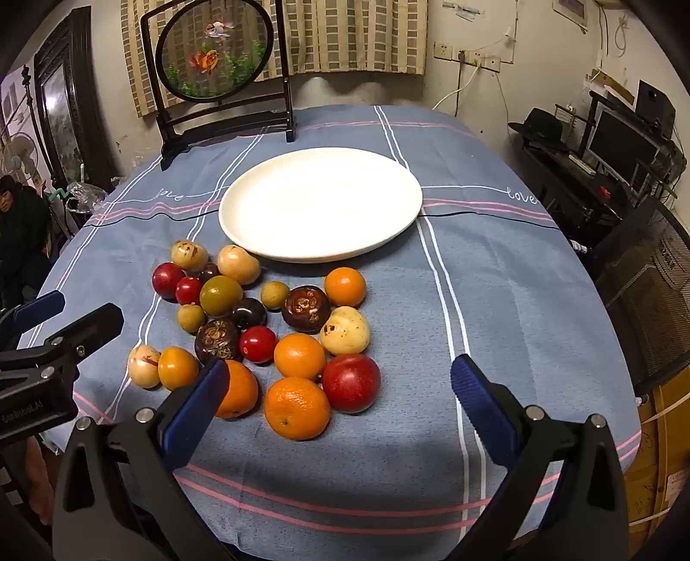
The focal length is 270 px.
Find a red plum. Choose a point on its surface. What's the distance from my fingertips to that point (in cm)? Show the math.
Where the fingertips would meet: at (344, 355), depth ≈ 12.9 cm
Red plum: at (351, 383), depth ≈ 15.7 cm
Forward = object depth − fingertip depth = 15.7 − 12.9 = 2.8 cm
Right of the fingertips ≈ 0.5 cm
Down from the fingertips ≈ 2.7 cm
Straight-line distance = √(forward² + right² + down²) = √(2.8² + 0.5² + 2.7²) = 3.9 cm
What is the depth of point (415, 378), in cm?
19.0
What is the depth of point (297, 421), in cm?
14.6
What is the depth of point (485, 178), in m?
0.369
